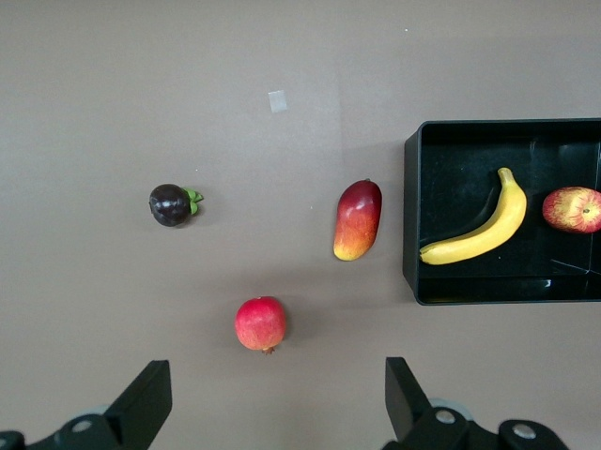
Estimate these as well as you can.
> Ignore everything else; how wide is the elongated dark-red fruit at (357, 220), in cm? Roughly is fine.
I'd estimate 6 centimeters.
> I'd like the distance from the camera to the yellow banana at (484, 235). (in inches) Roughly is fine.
21 inches or so.
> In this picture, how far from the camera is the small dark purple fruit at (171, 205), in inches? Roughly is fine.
Estimated at 20 inches.
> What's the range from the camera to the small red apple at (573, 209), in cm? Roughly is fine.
Depth: 51 centimeters.
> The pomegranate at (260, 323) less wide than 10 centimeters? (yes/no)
yes
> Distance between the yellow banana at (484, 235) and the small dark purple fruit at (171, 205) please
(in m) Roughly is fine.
Around 0.46 meters.
